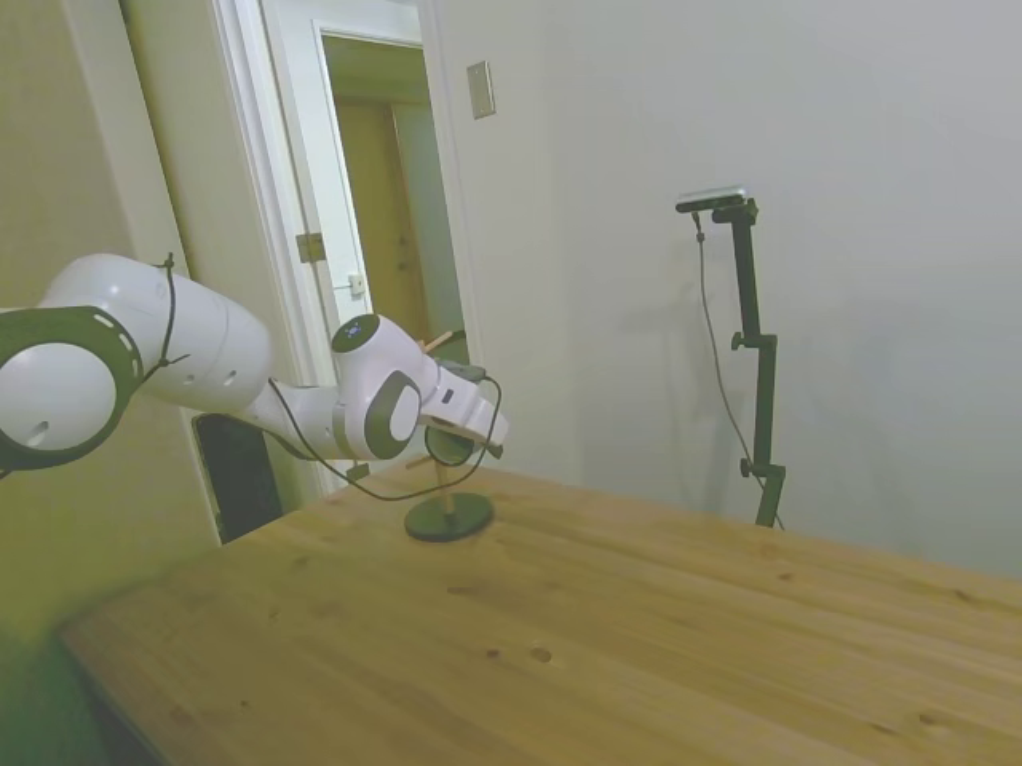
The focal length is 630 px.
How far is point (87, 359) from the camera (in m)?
0.414
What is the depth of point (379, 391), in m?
0.751
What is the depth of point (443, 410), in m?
0.841
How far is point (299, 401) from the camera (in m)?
0.788
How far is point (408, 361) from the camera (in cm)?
79.4
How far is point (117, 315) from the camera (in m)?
0.484
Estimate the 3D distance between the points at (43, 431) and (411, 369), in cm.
44.1
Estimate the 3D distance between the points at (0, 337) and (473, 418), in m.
0.544
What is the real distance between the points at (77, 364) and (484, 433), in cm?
52.3
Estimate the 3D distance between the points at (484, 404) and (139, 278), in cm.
45.8
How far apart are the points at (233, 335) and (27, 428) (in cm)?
19.3
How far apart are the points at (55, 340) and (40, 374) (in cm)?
2.5
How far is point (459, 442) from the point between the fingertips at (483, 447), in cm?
4.0
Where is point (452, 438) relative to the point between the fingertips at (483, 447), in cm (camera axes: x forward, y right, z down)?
-1.6, -4.8, -1.7
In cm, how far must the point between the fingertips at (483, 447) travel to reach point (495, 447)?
5.7
